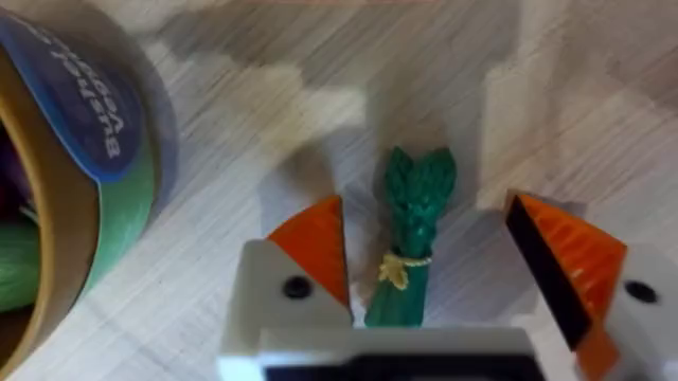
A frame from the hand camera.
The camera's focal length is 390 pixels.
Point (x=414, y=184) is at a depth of 17.0 centimeters.
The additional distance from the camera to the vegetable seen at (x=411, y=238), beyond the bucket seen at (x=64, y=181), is 7.7 centimeters.
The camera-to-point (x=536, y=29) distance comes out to 17.9 centimeters.
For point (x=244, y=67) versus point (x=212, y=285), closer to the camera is point (x=244, y=67).
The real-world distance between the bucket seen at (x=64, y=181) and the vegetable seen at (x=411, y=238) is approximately 13.6 centimeters.
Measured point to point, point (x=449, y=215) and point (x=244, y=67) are 12.7 centimeters apart.
